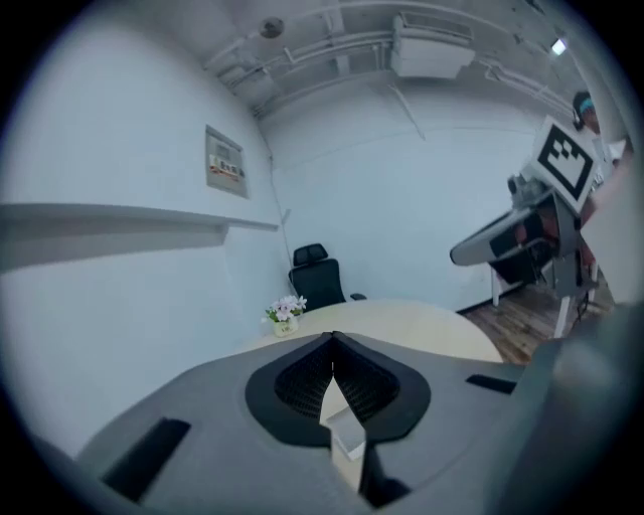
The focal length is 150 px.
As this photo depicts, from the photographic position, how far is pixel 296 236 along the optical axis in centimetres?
158.2

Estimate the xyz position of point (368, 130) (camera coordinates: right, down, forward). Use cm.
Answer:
(47.4, -141.0, 136.3)

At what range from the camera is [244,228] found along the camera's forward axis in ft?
3.639

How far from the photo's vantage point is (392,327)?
0.539 m

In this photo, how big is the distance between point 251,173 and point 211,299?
1.151 meters

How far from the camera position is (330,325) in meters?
0.696

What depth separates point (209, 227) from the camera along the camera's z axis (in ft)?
2.907

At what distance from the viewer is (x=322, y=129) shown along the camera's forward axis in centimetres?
145.8

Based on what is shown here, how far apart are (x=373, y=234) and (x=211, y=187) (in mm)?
1383

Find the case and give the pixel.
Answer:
(347, 441)

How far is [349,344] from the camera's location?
8.7 centimetres

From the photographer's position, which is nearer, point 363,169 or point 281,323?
point 281,323

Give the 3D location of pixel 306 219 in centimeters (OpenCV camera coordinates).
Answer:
(-20.3, -39.5, 155.7)

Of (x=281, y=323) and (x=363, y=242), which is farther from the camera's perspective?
(x=363, y=242)

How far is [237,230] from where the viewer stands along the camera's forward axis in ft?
3.440

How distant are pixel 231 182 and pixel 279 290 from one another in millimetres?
1034

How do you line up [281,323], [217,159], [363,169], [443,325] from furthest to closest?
[363,169]
[217,159]
[281,323]
[443,325]

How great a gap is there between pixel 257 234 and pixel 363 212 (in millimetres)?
1022
